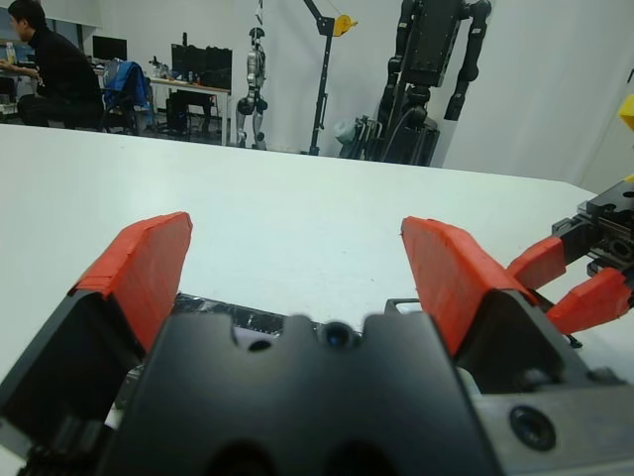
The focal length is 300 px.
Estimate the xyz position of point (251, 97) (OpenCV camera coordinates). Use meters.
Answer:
(-0.357, -1.127, 2.198)

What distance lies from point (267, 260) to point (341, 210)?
15.8 centimetres

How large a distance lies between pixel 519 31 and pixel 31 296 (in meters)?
3.402

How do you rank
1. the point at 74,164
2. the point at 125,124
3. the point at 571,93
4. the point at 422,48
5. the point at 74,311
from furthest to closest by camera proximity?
the point at 571,93 → the point at 125,124 → the point at 422,48 → the point at 74,164 → the point at 74,311

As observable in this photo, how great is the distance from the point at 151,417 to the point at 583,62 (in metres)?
3.752

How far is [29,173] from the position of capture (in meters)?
0.349

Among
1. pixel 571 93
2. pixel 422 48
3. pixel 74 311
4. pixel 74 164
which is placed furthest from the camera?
pixel 571 93

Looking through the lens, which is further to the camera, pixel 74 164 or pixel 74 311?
pixel 74 164

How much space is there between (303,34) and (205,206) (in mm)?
2640

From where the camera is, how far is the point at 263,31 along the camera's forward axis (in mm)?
2139

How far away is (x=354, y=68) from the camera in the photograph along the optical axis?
2490mm

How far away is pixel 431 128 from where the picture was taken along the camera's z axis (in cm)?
207.5

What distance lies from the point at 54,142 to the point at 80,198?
0.272 m

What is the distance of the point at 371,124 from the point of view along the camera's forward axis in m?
2.391

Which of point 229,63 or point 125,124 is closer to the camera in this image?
point 125,124

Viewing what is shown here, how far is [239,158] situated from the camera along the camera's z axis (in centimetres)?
54.4

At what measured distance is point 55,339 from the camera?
0.202 ft

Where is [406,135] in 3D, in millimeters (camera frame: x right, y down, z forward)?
(633, -679, 1758)

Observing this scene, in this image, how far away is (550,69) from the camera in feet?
7.999

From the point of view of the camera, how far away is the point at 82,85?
1676mm

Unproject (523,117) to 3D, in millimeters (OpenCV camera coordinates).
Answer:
(1971, -1169, 2593)

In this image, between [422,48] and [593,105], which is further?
[593,105]

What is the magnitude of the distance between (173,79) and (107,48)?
0.911 m
